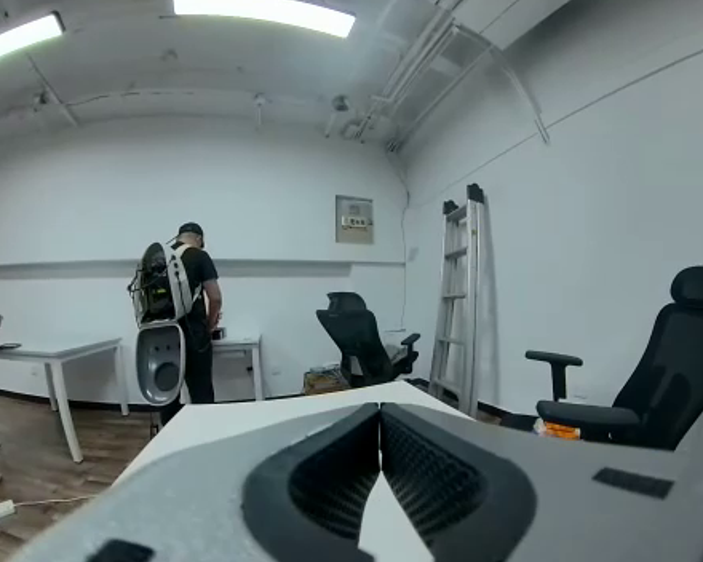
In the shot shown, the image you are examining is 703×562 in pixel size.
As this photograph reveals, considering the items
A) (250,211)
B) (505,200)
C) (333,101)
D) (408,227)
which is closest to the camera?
(505,200)

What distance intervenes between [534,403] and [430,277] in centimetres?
157.5

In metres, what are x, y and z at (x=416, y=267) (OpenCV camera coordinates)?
(0.763, -0.163, 2.773)

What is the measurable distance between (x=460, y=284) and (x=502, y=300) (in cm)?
40.5

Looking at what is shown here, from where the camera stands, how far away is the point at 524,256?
4.917 ft

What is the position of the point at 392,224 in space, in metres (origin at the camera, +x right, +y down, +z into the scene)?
(0.508, -0.722, 2.968)

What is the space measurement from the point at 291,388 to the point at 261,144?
8.907 ft

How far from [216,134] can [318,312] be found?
7.540 ft

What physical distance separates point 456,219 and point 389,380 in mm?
1552

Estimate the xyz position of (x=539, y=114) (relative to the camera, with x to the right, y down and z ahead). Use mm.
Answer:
(1359, -1268, 1262)

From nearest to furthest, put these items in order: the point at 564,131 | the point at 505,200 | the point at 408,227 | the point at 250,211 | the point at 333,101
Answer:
the point at 564,131, the point at 505,200, the point at 333,101, the point at 250,211, the point at 408,227

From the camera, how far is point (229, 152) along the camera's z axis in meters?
2.350

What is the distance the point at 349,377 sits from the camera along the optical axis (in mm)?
1860

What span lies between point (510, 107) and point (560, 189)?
0.874 m

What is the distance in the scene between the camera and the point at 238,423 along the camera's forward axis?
0.482m

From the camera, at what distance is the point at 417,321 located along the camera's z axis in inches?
107.34

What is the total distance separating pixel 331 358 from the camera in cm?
262.8

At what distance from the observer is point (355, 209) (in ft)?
9.230

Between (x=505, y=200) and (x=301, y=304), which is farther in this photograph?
(x=301, y=304)

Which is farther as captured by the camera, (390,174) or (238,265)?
(390,174)

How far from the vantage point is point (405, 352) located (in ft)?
6.296

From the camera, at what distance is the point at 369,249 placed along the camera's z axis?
2.840m

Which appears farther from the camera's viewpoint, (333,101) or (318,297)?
(318,297)
